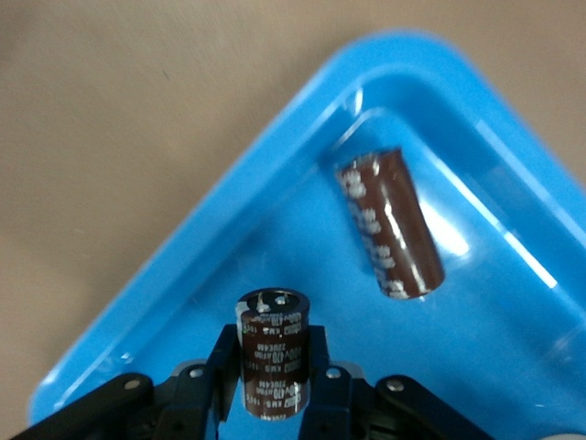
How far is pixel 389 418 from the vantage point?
4.06 inches

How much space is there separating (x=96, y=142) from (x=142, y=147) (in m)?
0.023

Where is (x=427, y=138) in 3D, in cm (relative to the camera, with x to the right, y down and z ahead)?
(5.9, -3.8, 15.8)

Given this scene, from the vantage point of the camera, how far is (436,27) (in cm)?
15.3

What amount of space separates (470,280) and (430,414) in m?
0.096

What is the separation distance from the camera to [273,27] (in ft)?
0.510

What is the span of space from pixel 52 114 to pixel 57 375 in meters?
0.123

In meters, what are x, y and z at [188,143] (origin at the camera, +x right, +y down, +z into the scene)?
(-0.051, -0.038, 0.168)

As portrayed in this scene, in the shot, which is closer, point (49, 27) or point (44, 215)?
point (49, 27)

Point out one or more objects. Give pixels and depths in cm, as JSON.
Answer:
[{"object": "blue tray", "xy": [183, 266], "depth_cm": 14.7}, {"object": "dark brown capacitor", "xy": [274, 368], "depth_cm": 13.6}]

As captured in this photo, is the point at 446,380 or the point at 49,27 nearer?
the point at 49,27

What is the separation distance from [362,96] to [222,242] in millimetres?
84

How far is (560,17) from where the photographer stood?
150 mm

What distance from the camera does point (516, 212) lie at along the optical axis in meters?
0.155

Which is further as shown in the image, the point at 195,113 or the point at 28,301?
the point at 28,301

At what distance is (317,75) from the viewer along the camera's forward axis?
0.423ft

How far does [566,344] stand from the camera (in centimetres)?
18.0

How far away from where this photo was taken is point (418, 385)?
0.363ft
